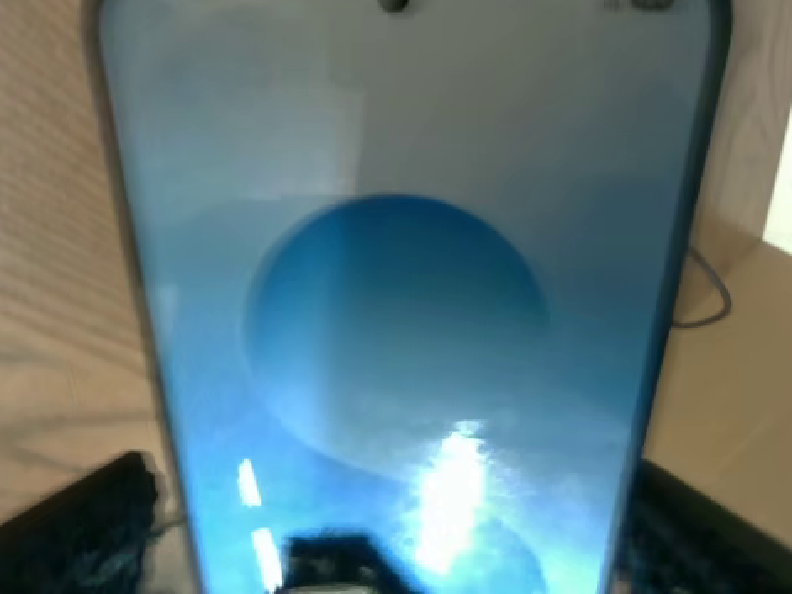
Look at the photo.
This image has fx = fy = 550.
Q1. the move, not forward, that aims the claw at the phone seen at column 412, row 153 in inches? Just the number. Positive means right and down.
A1. 0.1, -2.2

